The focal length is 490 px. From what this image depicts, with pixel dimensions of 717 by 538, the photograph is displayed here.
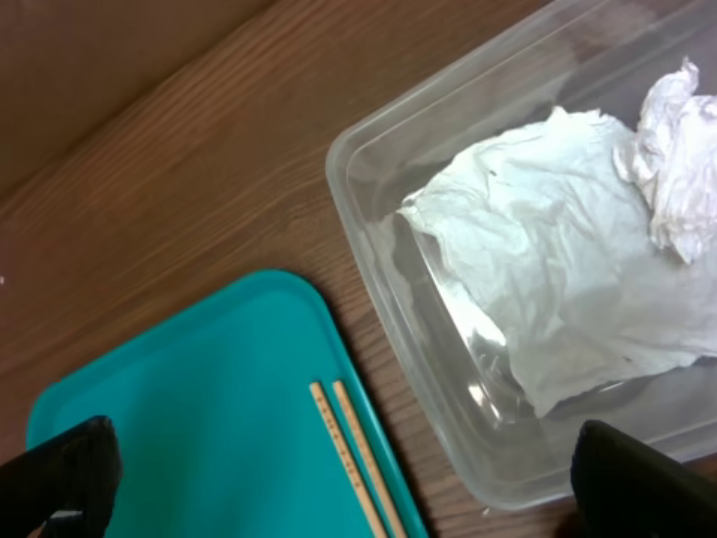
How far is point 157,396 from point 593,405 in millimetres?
316

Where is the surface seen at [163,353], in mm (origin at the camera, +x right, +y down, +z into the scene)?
(-158, 68, 388)

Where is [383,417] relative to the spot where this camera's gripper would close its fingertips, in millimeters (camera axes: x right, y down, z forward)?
(20, 66, 232)

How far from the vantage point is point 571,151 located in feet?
0.955

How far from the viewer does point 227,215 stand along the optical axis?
1.258 feet

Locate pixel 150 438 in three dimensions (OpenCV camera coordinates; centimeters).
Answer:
(-16.8, 13.7, 38.5)

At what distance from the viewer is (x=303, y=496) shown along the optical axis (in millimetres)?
338

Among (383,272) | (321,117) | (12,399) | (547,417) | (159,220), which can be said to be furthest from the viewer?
(12,399)

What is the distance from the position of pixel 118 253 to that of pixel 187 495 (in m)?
0.210

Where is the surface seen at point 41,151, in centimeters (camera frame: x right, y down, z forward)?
(-29.4, -10.9, 43.7)

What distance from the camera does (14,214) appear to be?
1.528 feet

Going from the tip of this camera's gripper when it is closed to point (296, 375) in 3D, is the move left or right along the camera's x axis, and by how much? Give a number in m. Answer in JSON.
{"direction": "left", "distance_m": 0.042}

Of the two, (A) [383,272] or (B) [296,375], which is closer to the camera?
(A) [383,272]

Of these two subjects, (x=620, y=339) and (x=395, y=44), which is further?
(x=395, y=44)

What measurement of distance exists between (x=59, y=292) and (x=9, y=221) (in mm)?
102

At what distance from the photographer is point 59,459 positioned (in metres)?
0.075

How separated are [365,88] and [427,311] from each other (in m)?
0.168

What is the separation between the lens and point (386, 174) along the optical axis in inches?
12.69

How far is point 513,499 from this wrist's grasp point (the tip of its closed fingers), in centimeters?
13.9

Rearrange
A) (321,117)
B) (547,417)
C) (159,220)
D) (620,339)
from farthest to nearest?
(159,220) > (321,117) > (547,417) > (620,339)

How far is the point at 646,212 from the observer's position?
0.881 feet

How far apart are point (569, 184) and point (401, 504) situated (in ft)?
0.738

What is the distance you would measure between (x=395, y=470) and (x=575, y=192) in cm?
20.4

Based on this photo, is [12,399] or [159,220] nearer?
[159,220]

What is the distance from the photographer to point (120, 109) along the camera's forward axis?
430 mm

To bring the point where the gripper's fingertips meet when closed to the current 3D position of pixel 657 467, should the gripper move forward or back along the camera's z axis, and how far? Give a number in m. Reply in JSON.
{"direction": "back", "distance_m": 0.021}

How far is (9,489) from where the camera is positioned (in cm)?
6.4
